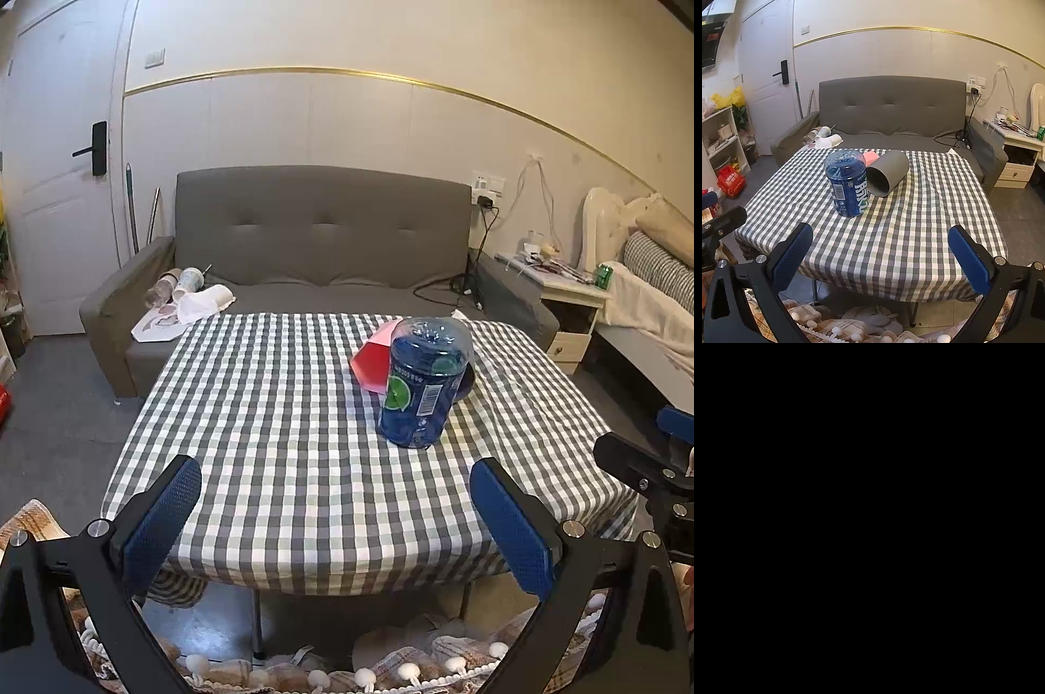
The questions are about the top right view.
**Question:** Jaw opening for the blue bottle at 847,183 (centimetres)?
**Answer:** 6.0 cm

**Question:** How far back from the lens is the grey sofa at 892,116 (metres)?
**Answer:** 1.140 m

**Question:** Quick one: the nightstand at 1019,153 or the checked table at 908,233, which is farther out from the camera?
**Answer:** The nightstand

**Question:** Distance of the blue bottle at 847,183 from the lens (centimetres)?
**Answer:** 25.2 cm

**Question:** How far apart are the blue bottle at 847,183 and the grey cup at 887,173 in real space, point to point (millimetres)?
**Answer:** 87 mm

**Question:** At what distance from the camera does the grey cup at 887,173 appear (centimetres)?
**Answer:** 30.9 cm

